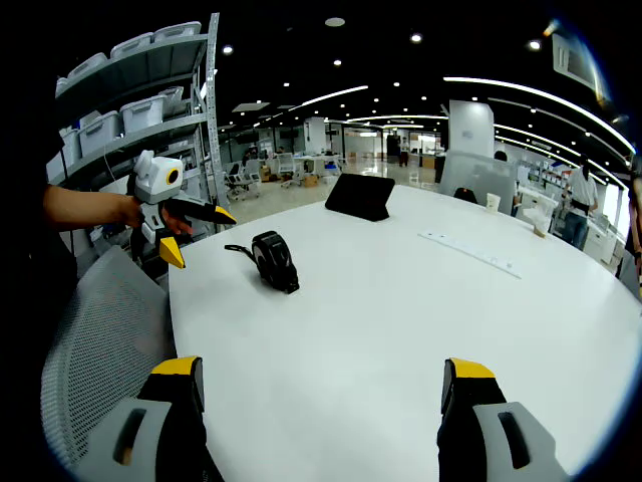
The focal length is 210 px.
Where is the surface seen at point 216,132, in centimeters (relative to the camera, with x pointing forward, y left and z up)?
(82.5, 53.1, 60.7)

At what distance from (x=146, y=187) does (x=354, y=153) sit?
561.2 centimetres

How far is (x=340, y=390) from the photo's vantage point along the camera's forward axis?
0.191 m

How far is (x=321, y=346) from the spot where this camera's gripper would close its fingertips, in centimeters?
13.0

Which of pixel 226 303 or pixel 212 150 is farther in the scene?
pixel 212 150

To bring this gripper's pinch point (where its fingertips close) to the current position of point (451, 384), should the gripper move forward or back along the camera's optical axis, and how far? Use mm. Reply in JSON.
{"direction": "back", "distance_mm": 51}

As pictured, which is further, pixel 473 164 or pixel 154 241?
pixel 473 164

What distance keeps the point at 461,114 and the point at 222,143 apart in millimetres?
6195

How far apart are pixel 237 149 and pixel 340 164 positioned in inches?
112.37

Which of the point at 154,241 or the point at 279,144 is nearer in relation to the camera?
the point at 154,241

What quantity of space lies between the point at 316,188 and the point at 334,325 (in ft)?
13.601

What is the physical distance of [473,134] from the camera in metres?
3.385

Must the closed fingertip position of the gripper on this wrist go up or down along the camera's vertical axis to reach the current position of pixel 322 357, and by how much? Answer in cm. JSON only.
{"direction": "down", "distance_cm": 6.0}

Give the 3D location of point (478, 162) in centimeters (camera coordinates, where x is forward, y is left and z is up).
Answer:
(86.7, -86.5, 51.6)

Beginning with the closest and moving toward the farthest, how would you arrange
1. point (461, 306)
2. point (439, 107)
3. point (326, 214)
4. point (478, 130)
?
point (461, 306)
point (326, 214)
point (478, 130)
point (439, 107)

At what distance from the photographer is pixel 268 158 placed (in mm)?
4999

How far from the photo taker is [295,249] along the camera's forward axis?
18.48 inches

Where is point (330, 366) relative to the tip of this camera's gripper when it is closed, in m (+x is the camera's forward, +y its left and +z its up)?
(0.094, -0.004, -0.065)

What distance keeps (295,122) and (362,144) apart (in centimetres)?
195.3

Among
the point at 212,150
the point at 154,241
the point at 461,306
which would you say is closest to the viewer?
the point at 154,241

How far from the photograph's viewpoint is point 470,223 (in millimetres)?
567

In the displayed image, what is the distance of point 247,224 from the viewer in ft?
2.141

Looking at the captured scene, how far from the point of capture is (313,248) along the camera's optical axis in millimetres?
467

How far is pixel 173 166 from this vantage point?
240 millimetres

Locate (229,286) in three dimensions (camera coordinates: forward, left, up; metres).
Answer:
(0.364, 0.175, -0.059)

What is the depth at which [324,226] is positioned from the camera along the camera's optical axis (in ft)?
1.890

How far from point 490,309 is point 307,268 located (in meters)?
0.338
